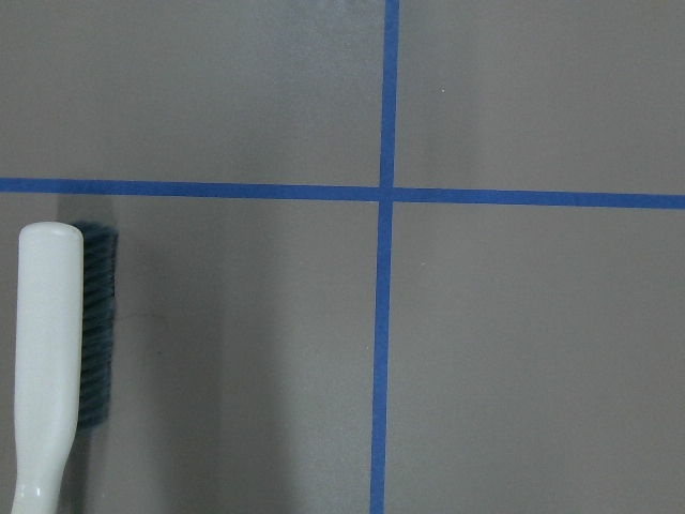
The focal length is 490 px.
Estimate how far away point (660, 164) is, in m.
0.352
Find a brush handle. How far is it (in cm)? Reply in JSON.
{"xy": [50, 246], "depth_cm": 29.2}
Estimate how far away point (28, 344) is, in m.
0.292
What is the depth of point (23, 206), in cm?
34.5
